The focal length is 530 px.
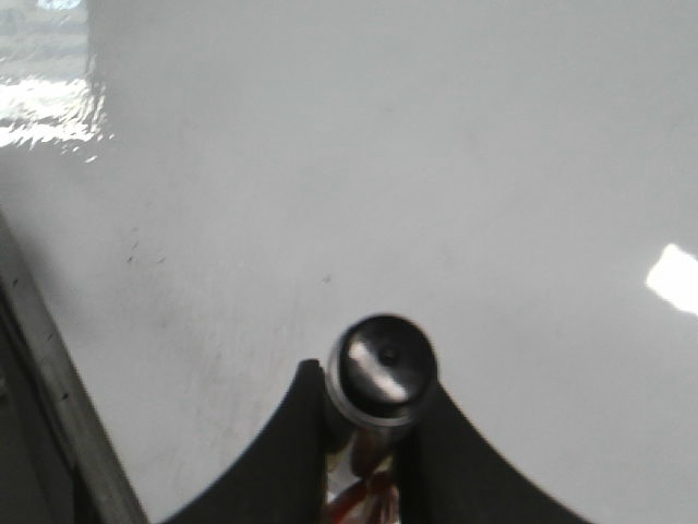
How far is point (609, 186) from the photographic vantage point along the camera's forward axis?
263mm

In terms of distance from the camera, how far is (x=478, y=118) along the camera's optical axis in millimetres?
306

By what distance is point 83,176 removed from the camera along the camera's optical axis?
16.09 inches

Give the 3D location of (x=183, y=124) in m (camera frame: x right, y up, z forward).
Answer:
(-0.125, 0.092, 0.394)

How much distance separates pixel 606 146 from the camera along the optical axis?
27.1cm

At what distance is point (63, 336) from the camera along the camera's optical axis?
34.4 cm

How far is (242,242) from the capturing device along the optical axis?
32.8 cm

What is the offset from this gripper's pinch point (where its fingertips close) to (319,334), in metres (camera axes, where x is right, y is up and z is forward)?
(-0.019, -0.013, 0.169)

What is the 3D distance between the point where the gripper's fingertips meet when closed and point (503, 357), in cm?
14.8

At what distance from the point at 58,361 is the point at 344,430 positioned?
31.1 cm

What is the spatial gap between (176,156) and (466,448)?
350mm

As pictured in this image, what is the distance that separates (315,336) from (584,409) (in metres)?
0.13

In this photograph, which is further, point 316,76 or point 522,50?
point 316,76

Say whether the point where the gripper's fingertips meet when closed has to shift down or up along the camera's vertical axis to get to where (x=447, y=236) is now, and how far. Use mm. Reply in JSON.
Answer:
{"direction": "up", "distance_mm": 39}

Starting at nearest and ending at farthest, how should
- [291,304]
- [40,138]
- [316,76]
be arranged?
1. [291,304]
2. [316,76]
3. [40,138]

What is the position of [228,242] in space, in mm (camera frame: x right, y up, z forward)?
(-78, 5, 332)

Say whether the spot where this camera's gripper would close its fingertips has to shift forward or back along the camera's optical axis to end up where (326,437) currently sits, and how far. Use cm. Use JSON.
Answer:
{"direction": "back", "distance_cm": 2.4}

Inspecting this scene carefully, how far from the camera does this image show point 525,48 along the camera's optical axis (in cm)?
31.4

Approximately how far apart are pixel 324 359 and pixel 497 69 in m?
0.20

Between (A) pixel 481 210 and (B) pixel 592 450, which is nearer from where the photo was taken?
(B) pixel 592 450

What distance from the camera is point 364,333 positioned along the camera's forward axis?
7.9 centimetres

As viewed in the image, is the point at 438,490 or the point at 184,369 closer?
the point at 438,490

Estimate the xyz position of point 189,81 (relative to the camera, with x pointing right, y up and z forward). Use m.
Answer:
(-0.127, 0.130, 0.414)

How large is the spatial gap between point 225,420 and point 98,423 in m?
0.08

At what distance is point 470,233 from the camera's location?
27.9 cm

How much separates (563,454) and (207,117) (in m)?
0.31

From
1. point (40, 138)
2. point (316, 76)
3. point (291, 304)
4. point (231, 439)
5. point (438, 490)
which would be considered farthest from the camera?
point (40, 138)
